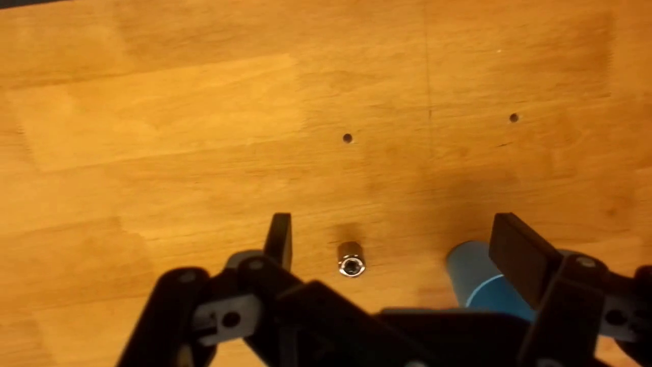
Depth order question: does the surface at (73, 346) come after the surface at (190, 85) going away from the camera?
A) Yes B) No
A

What's the z-distance of the blue cup at (466, 270) from the camera?
A) 66.8 cm B) 34.7 cm
B

Depth reading at the surface at (89, 98)?
A) 34.3 cm B) 17.2 cm C) 136.8 cm D) 68.5 cm
A

How far off is the surface at (92, 179) from whoever took this picture?
A) 22.3 cm B) 98.2 cm C) 60.0 cm D) 36.6 cm
D

So which is further, the surface at (435, 49) or the surface at (78, 317)?
A) the surface at (78, 317) B) the surface at (435, 49)
A

how far between the blue cup at (466, 270) and the surface at (435, 49)
A) 40.2 cm B) 158.7 cm C) 79.9 cm D) 20.2 cm
D

